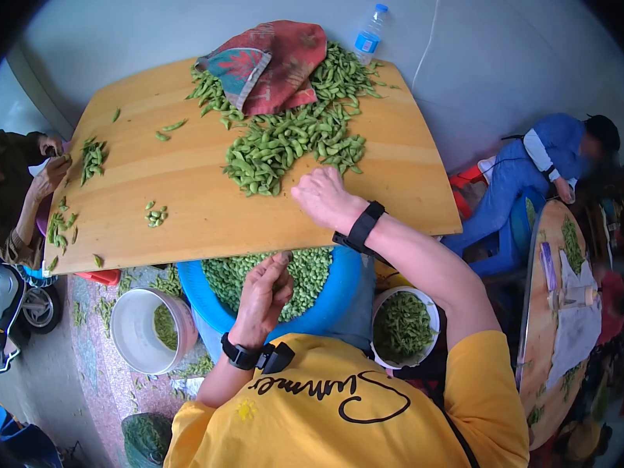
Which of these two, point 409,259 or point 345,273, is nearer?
point 409,259

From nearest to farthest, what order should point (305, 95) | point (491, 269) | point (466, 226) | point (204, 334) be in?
point (305, 95) → point (204, 334) → point (491, 269) → point (466, 226)

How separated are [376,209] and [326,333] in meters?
0.32

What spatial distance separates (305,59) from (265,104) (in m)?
0.16

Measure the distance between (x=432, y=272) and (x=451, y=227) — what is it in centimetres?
27.3

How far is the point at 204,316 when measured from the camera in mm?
451

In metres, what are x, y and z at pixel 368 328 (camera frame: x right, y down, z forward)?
(0.143, 0.237, 0.557)

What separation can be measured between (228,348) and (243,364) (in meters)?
0.03

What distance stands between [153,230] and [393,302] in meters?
0.83

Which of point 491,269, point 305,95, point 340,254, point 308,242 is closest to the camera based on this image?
point 308,242

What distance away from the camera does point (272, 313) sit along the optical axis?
0.32 metres

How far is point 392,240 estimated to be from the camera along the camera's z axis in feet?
0.92

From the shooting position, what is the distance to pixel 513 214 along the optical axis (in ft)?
2.68

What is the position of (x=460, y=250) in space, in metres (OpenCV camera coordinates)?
(0.835, 0.077, 1.159)

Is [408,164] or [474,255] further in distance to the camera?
[474,255]

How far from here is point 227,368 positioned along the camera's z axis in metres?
0.29

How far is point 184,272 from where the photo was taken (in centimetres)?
47.3

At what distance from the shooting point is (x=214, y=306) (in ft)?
1.69

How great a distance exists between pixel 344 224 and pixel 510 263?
1048 mm

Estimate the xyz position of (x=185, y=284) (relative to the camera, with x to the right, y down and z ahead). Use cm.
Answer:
(-27.4, 10.6, 46.0)

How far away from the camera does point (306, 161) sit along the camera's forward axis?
438 mm

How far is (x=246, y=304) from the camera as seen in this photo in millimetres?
300

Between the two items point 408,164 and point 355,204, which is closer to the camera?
point 355,204
